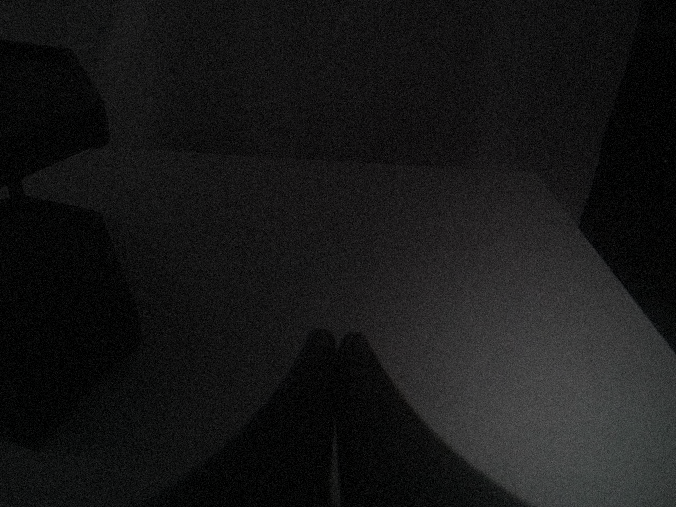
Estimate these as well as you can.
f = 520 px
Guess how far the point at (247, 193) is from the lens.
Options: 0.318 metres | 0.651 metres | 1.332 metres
0.651 metres
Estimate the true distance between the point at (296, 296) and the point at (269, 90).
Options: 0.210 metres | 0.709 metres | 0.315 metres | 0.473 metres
0.473 metres
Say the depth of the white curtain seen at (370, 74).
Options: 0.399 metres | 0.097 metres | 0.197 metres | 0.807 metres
0.807 metres
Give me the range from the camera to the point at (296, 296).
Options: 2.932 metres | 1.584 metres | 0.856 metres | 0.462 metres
0.462 metres
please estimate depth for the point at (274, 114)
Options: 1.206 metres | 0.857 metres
0.857 metres
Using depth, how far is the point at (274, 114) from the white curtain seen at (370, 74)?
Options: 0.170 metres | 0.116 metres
0.170 metres
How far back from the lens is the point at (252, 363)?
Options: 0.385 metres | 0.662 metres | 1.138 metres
0.385 metres
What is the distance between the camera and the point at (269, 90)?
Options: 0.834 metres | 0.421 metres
0.834 metres
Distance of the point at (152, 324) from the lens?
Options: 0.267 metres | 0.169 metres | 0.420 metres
0.420 metres
